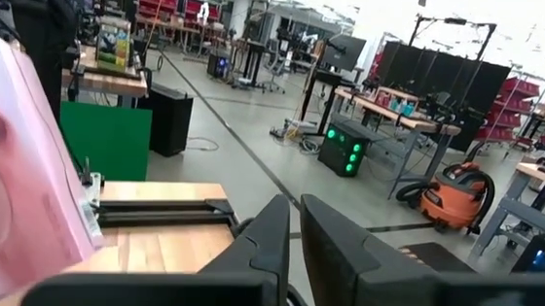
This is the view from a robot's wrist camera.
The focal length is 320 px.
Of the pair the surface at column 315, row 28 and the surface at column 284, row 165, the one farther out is the surface at column 315, row 28.
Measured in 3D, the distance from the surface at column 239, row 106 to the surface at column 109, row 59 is 337 centimetres.
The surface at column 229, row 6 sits 576 centimetres from the camera.
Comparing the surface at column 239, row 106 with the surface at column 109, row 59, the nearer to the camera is the surface at column 109, row 59.
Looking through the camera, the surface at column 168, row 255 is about 60 centimetres away.
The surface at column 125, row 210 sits 68 centimetres from the camera.
